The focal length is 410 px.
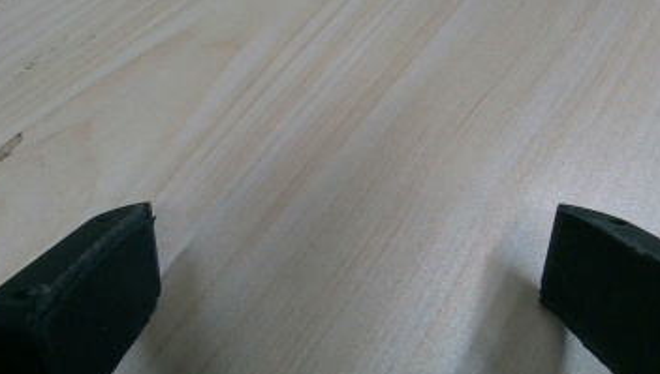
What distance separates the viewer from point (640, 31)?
15.0 centimetres

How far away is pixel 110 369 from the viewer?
0.221 feet

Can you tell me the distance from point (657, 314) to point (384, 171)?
7.0cm

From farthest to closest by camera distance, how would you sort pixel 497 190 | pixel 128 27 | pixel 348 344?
pixel 128 27
pixel 497 190
pixel 348 344

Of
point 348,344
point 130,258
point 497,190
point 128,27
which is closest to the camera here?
point 130,258

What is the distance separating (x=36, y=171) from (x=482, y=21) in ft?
0.51

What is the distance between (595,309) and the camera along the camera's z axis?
77 millimetres

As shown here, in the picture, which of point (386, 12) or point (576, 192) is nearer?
point (576, 192)

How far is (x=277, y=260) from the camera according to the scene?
0.351 ft

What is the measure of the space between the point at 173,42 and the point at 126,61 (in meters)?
0.02

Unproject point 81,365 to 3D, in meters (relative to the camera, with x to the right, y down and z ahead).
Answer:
(-0.038, 0.027, 0.059)

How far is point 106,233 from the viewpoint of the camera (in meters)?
0.07

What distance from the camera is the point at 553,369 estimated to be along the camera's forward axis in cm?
9.8

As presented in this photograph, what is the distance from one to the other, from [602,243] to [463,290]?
0.125 feet

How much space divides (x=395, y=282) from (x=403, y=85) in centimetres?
6.5

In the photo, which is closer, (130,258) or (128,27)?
(130,258)

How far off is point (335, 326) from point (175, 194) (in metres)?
0.06

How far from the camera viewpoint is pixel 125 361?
0.308 ft

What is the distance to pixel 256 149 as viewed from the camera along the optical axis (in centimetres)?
12.2

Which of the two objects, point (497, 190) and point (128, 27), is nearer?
point (497, 190)

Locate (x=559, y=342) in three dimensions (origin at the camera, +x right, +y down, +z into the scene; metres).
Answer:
(0.056, 0.038, 0.100)

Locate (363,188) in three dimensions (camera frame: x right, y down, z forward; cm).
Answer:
(1.0, 0.1, 11.7)

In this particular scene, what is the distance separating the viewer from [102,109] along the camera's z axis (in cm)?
12.7
